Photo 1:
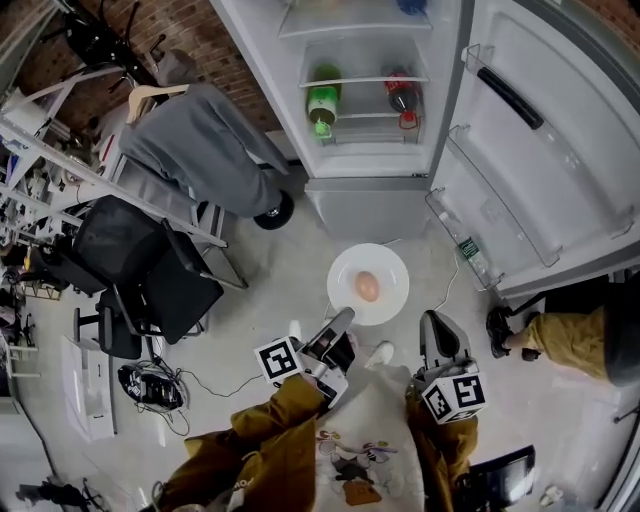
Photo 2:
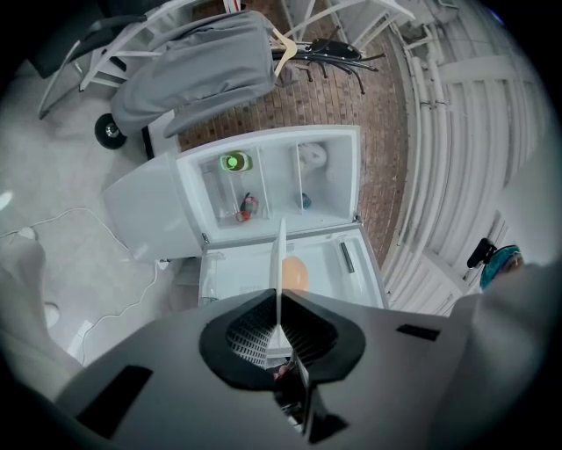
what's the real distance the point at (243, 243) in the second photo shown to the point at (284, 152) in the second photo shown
~0.662 meters.
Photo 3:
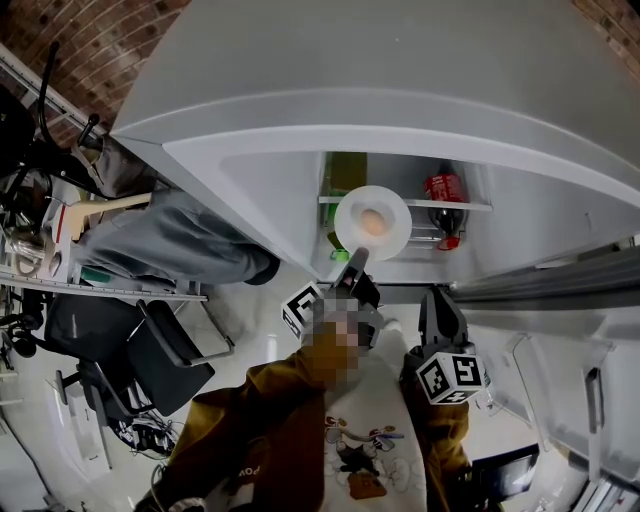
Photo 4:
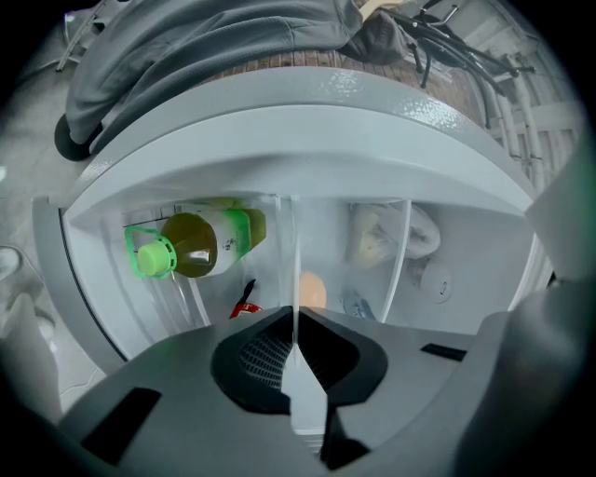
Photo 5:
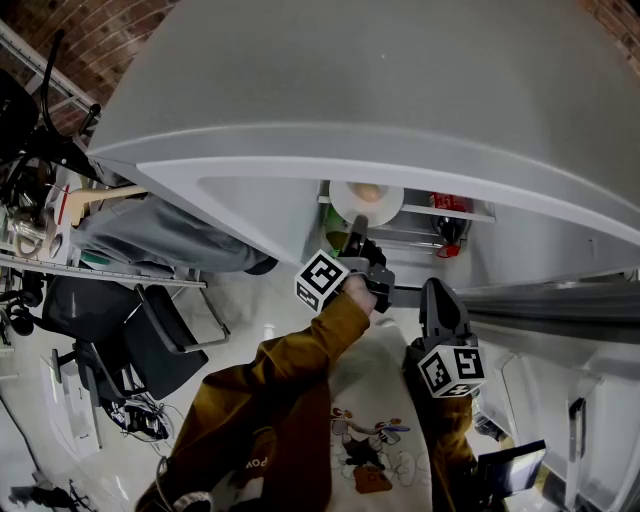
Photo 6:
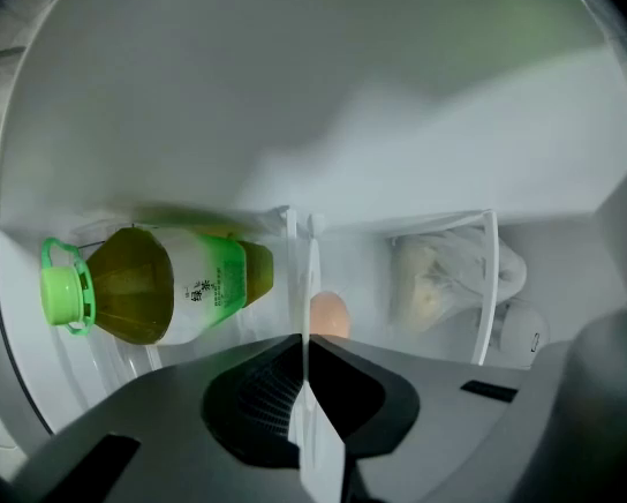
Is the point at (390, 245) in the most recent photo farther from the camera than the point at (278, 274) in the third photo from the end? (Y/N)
N.
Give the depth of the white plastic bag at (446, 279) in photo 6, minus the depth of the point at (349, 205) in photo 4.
-0.175 meters.
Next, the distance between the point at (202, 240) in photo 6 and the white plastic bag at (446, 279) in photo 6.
~0.379 meters.
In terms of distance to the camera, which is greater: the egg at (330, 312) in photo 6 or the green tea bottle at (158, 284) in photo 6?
The egg.
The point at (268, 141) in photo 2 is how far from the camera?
~0.470 meters.
